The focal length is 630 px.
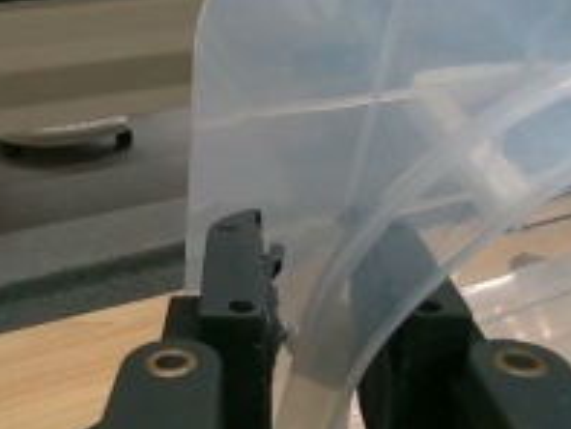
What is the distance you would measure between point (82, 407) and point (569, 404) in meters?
0.36

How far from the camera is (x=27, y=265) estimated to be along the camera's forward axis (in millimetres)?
1430

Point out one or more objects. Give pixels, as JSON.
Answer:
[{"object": "curved lid wall", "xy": [436, 56]}]

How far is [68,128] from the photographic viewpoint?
70.20 inches

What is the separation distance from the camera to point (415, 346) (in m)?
0.08

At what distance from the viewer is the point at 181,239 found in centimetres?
153.9

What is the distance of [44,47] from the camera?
1.24 meters

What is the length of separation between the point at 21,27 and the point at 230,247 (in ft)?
4.16

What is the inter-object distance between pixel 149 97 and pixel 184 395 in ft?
4.53

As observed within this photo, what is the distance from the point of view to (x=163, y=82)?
1.38m

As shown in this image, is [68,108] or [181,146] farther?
[181,146]

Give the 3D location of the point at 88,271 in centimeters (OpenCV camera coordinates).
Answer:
(-45.8, 13.1, 142.5)

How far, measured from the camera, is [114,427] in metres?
0.06

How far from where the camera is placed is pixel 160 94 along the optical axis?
139.5 cm

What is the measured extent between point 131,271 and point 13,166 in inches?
24.90

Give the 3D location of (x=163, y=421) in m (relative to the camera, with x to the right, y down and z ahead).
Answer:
(-0.012, 0.020, 0.061)

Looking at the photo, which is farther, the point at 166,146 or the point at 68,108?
the point at 166,146
